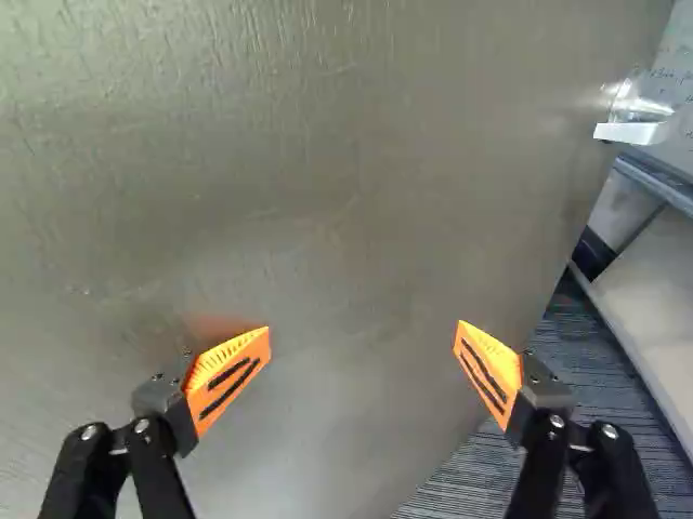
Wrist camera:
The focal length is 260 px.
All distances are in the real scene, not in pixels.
Input: Please determine how far apart the point at (553, 479) and the point at (182, 503) are.
Output: Best guess: 116 millimetres.
Input: Kindly provide the distance between the point at (472, 483) and the point at (545, 335).
Output: Approximately 711 millimetres.
Input: Can you tell how far the point at (612, 268) is from the camera?
Output: Around 1177 millimetres.
